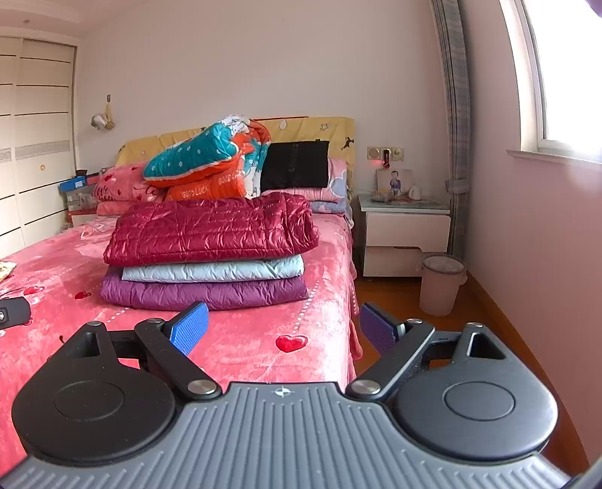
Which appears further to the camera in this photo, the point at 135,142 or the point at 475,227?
the point at 135,142

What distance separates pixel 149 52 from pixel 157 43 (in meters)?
0.100

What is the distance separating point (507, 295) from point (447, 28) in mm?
1590

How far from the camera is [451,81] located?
1308mm

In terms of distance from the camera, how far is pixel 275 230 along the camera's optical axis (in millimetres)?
532

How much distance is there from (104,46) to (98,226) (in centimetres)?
183.4

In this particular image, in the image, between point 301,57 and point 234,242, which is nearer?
point 234,242

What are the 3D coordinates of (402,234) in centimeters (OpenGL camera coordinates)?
(60.6, 5.2, -149.9)

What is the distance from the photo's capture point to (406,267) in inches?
62.55

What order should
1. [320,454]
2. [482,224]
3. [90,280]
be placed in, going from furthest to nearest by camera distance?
[482,224]
[90,280]
[320,454]

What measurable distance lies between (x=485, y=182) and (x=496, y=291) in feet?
2.048

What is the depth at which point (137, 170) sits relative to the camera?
5.037ft

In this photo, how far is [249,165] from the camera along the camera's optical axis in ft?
4.457

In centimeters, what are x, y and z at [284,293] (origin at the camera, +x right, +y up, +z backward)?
(-2.2, -10.1, -57.1)

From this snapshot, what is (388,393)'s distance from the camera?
0.193 ft

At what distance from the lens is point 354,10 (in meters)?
1.351

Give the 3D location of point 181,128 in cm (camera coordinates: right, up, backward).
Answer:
(-84.6, 86.5, -184.8)

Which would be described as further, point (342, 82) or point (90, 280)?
point (342, 82)

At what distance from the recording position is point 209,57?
5.361 ft

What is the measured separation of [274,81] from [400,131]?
891 millimetres

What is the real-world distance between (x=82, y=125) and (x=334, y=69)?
7.643 ft

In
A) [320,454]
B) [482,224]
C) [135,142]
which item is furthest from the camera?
[135,142]

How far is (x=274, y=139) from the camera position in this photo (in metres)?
1.695
